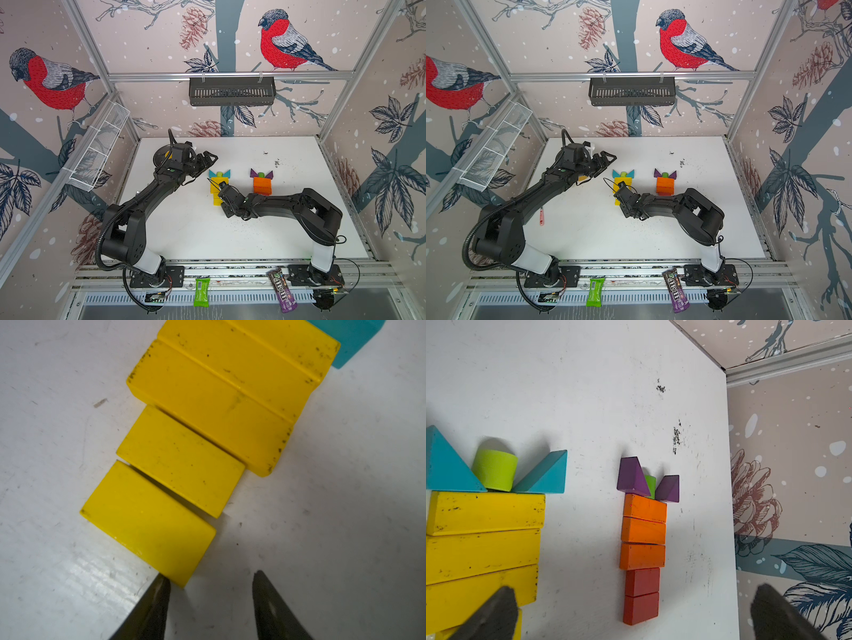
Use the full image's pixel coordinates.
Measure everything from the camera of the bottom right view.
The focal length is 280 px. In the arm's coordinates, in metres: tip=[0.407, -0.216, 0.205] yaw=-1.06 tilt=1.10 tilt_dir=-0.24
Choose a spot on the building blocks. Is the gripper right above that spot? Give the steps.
Building blocks: at (483, 513)
Going straight down, the gripper lands at: (439, 554)
Gap right in the picture: about 0.025 m
Gap up in the picture: about 0.026 m
Picture right, in the arm's axes = (cos(yaw), sin(yaw)) = (cos(-1.06), sin(-1.06)) = (0.489, -0.872)
Picture up, in the arm's axes = (-sin(yaw), cos(yaw)) = (0.872, 0.489)
Move = gap right * picture right + gap up * picture up = 0.025 * (0.489, -0.872) + 0.026 * (0.872, 0.489) = (0.035, -0.009) m
New position = tip + move = (0.407, -0.216) + (0.035, -0.009) = (0.442, -0.225) m
Length of the move = sqrt(0.035^2 + (-0.009)^2) = 0.036 m
Lined up (within 0.02 m)? 0.036 >= 0.02, so no
